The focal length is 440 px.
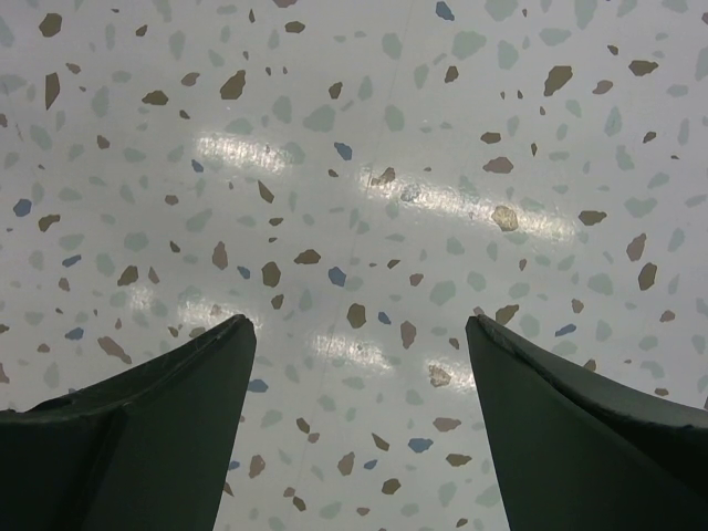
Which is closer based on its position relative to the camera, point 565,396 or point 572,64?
point 565,396

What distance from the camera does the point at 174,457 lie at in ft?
0.287

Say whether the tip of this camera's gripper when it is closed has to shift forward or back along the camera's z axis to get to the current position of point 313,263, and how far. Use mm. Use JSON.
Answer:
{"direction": "forward", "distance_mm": 175}

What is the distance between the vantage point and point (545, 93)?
0.304 m

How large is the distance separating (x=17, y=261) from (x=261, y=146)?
21.3 centimetres

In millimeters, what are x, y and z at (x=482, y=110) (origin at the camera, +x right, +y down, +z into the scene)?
(85, -115, 307)

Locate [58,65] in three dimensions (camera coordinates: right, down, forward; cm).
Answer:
(-22.3, -15.1, 31.5)

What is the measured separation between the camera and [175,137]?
12.51 inches

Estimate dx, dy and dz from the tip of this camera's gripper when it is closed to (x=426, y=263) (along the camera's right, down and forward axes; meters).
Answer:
(0.048, -0.024, 0.172)

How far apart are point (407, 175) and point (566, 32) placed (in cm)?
14.6

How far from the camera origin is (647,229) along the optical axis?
312 mm

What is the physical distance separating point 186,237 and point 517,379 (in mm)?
285

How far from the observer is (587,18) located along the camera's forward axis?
0.296 meters

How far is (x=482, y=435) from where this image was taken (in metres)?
0.335

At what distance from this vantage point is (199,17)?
0.307 meters

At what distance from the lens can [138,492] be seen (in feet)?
0.244

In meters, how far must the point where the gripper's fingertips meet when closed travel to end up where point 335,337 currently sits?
0.185

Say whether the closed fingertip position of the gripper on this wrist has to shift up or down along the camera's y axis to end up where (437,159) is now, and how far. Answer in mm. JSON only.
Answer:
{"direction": "up", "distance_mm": 99}

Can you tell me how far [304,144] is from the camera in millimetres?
315

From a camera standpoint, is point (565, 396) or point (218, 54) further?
point (218, 54)

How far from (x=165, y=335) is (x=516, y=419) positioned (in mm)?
301

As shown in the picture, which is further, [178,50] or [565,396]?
[178,50]

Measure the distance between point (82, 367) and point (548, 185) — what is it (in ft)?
1.256

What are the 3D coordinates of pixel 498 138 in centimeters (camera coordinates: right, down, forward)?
(9.6, -9.5, 30.9)

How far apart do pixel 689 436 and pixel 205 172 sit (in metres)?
0.325
